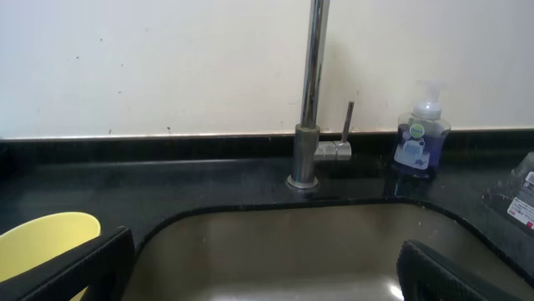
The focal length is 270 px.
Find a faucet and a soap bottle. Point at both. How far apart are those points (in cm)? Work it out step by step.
Faucet: pixel (312, 150), depth ≈ 40.9 cm
Soap bottle: pixel (423, 129), depth ≈ 45.0 cm
Offset in the image plane ≈ 19.5 cm
Depth offset = 45.0 - 40.9 = 4.1 cm
Straight-line distance = √(offset in the image plane² + depth offset²) = √(19.5² + 4.1²) = 19.9 cm
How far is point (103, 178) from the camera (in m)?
0.44
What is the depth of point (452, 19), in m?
0.46
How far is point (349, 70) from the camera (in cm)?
47.5
